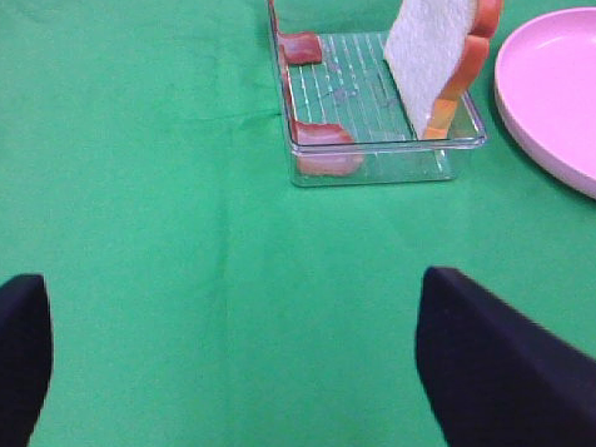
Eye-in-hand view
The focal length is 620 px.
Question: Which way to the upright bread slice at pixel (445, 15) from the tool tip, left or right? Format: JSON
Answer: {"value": "right"}

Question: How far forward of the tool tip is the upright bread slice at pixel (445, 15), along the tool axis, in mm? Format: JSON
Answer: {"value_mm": 326}

